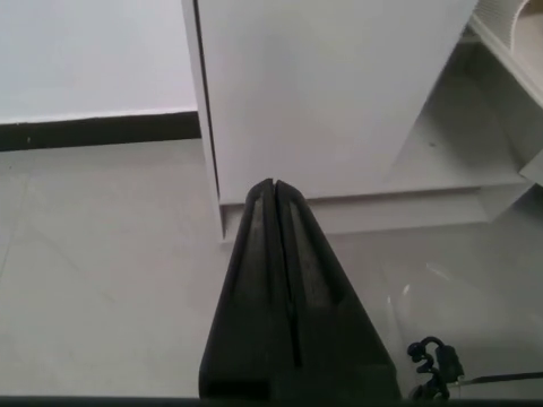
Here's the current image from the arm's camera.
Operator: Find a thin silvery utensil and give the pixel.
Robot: No thin silvery utensil in view.
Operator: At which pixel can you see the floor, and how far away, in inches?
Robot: (53, 282), 21.5 inches
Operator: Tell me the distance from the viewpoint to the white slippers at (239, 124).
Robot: No white slippers in view.
